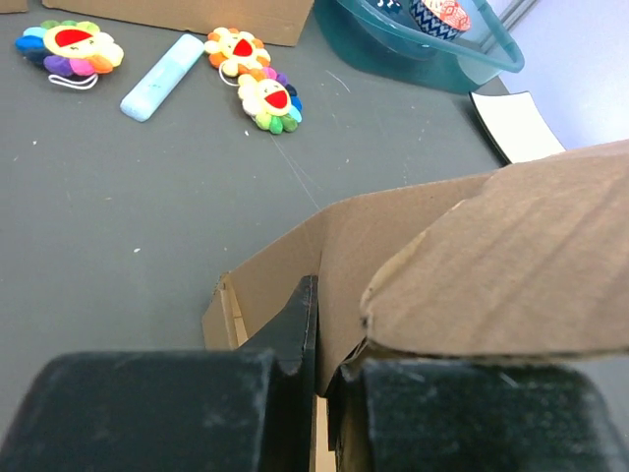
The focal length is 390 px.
[request] Estimate the true distance between pixel 167,348 and pixel 183,317.
[reply] ~23 mm.
[request] What's the depth to pixel 33,97?
[reply] ~285 mm.
[request] is pixel 281,224 nearer to camera compared to pixel 183,317
[reply] No.
[request] Quick one: depth of pixel 104,129?
[reply] ~300 mm.
